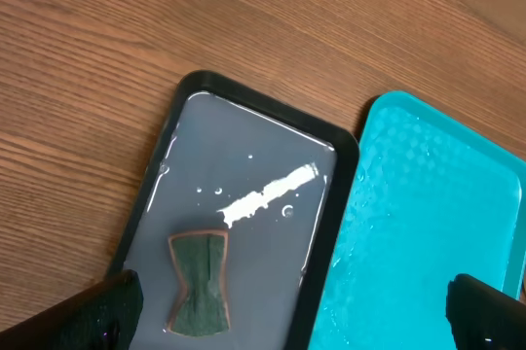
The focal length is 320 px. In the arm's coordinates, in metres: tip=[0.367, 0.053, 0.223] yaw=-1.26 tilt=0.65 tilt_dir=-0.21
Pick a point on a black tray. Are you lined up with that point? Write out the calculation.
Black tray: at (296, 316)
Going straight down, the gripper lands at: (214, 232)
Gap right in the picture ≈ 0.086 m
Gap up in the picture ≈ -0.088 m
Picture right, in the arm's axes = (cos(yaw), sin(yaw)) = (cos(-1.26), sin(-1.26)) = (0.306, -0.952)
Picture up, in the arm's axes = (-sin(yaw), cos(yaw)) = (0.952, 0.306)
Move = gap right × picture right + gap up × picture up = 0.086 × (0.306, -0.952) + (-0.088) × (0.952, 0.306) = (-0.057, -0.109) m
Target = tip + move = (0.367, 0.053) + (-0.057, -0.109) = (0.310, -0.056) m
Length of the move = √((-0.057)² + (-0.109)²) = 0.123 m
Lined up (within 0.02 m)? 0.123 ≥ 0.02, so no
